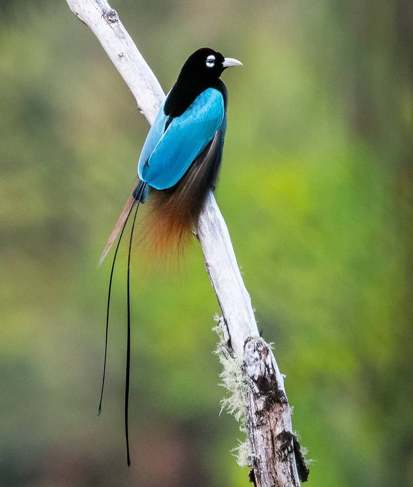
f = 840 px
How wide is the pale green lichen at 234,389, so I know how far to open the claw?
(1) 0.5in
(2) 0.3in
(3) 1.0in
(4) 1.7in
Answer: 4
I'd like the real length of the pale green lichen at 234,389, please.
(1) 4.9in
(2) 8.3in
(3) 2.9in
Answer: 2
